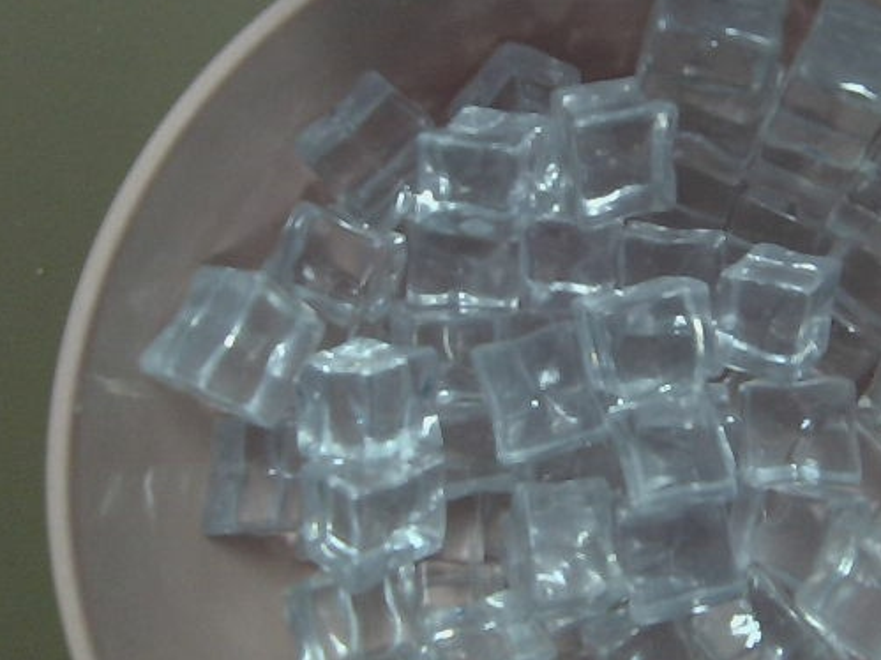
### How much is the width of the ice at x=240, y=336, in m?
Maybe 0.027m.

### Say the depth of the ice at x=240, y=336. Use m.
It's roughly 0.166m from the lens.

